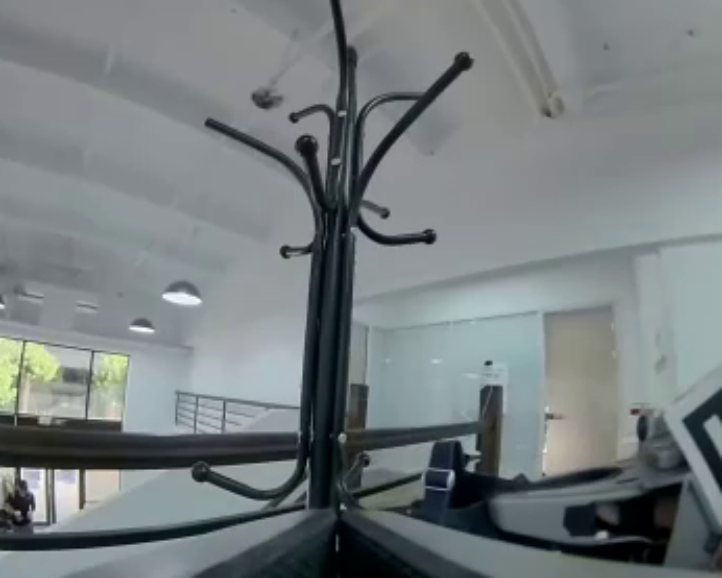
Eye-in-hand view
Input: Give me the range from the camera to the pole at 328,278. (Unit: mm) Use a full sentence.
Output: The distance between the lens and the pole at 328,278 is 349 millimetres.
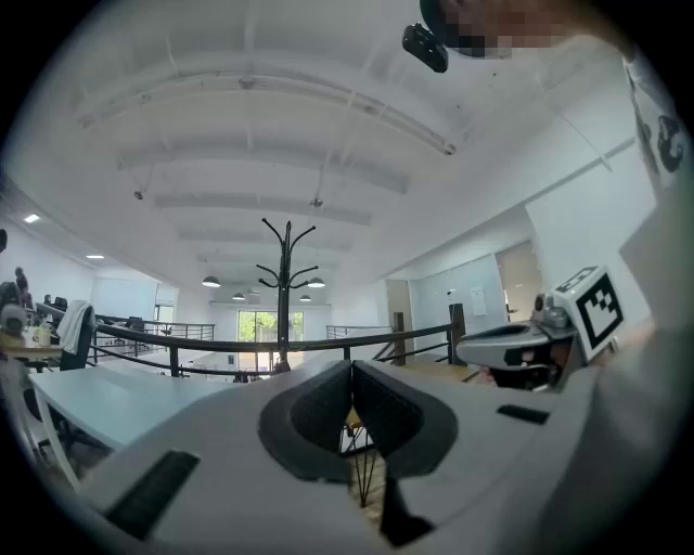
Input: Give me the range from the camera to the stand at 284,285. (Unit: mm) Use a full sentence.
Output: The distance between the lens and the stand at 284,285 is 771 millimetres.
